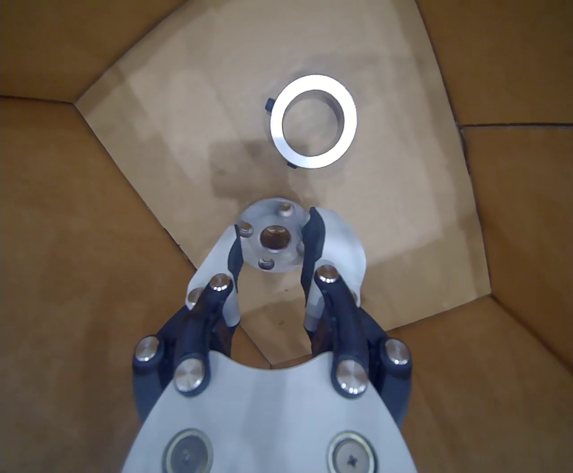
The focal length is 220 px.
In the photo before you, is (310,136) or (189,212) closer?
(310,136)

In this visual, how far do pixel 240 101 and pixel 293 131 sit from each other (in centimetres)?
3.7

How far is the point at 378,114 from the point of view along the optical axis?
12.6 cm

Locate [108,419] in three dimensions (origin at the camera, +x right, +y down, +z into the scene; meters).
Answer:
(-0.074, 0.083, 0.087)

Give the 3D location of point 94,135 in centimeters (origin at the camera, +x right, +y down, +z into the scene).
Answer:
(-12.7, -6.6, 14.3)

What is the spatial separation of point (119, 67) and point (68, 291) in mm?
134

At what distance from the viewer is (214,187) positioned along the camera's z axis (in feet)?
0.498

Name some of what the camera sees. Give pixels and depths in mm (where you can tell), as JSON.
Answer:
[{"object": "flanged hub", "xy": [273, 251], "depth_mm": 126}, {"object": "metal ring", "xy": [349, 121]}]

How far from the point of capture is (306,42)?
114 mm

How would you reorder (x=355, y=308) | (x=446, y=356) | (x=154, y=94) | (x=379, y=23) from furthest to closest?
1. (x=446, y=356)
2. (x=154, y=94)
3. (x=379, y=23)
4. (x=355, y=308)

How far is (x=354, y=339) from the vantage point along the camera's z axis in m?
0.064

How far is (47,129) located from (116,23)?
71 millimetres

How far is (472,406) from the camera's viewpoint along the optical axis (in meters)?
0.120

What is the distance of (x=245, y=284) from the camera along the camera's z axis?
182mm

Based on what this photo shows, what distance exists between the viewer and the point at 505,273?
142 mm

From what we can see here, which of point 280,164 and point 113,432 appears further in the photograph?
point 280,164

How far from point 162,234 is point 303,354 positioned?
174 mm

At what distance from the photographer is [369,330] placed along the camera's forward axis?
0.071 meters
